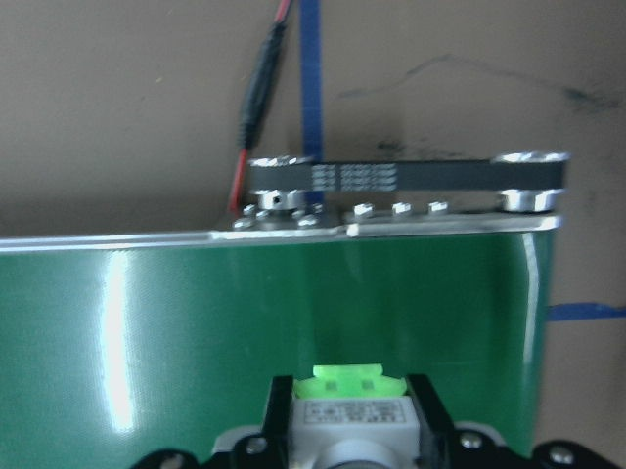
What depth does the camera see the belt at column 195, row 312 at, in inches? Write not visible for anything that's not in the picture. 7.5 in or so.
